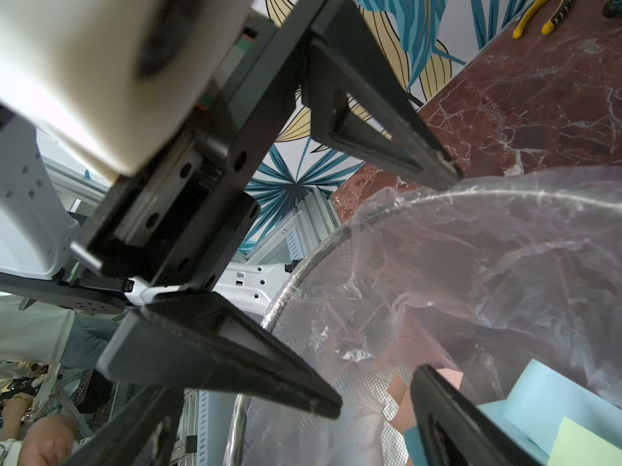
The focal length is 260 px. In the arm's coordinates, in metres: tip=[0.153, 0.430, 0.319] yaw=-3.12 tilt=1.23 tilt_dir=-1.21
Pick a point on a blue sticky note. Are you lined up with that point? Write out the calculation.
Blue sticky note: pixel (545, 399)
Spot straight below the gripper: (298, 378)
Offset right in the image ≈ 0.052 m
Offset up in the image ≈ 0.007 m (measured parallel to the ground, though from here the point appears below the landing spot)
Image right, in the arm's axes = (cos(yaw), sin(yaw)) = (cos(-3.12), sin(-3.12)) = (-1.000, -0.022)
Image up, in the arm's axes = (-sin(yaw), cos(yaw)) = (0.022, -1.000)
Move = offset right × image right + offset up × image up = 0.052 × (-1.000, -0.022) + 0.007 × (0.022, -1.000) = (-0.052, -0.008) m
Target = tip + move = (0.153, 0.430) + (-0.052, -0.008) = (0.101, 0.422) m
Distance to move = √((-0.052)² + (-0.008)²) = 0.053 m
Lined up (within 0.02 m)? 0.053 ≥ 0.02, so no
